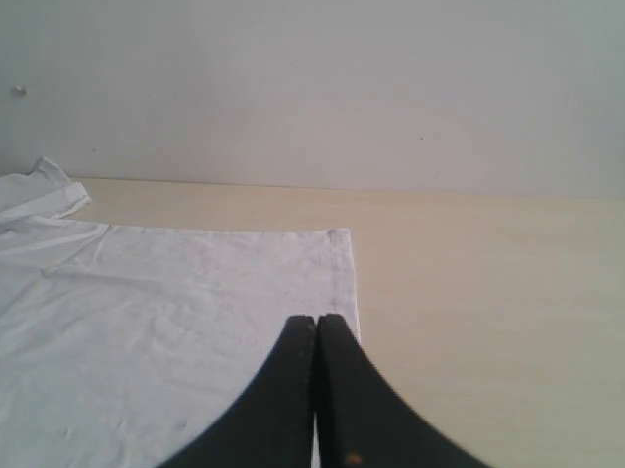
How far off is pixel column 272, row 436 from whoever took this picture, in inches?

2.7 in, roughly.

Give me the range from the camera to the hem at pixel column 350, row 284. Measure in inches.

The depth is 19.3 in.

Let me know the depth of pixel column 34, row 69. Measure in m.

Somewhere near 0.630 m.

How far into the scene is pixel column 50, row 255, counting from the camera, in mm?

I'd estimate 526 mm.

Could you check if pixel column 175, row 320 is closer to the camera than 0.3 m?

nope

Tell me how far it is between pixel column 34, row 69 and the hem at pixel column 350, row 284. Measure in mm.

Around 497 mm.

